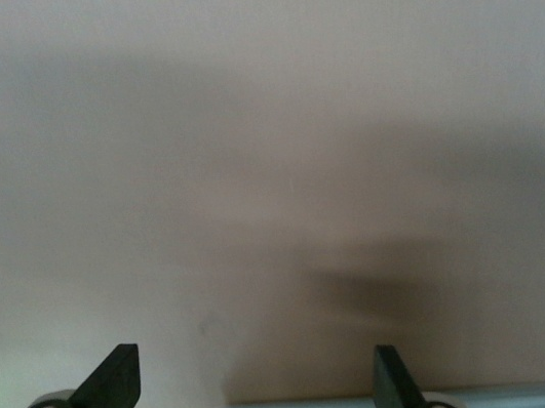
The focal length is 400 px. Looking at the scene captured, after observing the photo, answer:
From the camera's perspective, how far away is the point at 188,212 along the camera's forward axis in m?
0.251

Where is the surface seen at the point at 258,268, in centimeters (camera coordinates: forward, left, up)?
(26.0, 0.9, -4.2)

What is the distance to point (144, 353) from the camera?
0.297m

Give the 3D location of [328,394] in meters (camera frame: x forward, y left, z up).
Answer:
(0.291, -0.042, -0.143)

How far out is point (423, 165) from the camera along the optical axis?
22.5 centimetres

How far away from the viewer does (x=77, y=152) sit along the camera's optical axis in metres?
0.245

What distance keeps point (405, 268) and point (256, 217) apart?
3.93 inches

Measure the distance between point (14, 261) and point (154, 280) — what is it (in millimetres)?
101

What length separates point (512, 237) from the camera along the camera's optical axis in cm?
23.4

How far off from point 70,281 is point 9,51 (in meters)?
0.150

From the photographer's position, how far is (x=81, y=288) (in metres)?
0.281

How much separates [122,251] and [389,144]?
0.603ft

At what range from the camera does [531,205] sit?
0.741 feet

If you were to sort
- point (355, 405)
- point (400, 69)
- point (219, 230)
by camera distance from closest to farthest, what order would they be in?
point (400, 69)
point (219, 230)
point (355, 405)

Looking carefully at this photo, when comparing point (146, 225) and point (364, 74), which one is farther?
point (146, 225)

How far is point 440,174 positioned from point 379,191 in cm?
3.6

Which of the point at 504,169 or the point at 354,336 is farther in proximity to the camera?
the point at 354,336

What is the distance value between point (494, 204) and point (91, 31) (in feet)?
0.807

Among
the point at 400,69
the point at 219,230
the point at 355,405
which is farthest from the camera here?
the point at 355,405

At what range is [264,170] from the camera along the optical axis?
23.6cm

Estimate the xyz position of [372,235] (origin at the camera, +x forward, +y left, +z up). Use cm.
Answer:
(24.3, -6.1, -1.9)

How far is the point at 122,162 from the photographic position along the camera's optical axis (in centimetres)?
24.4
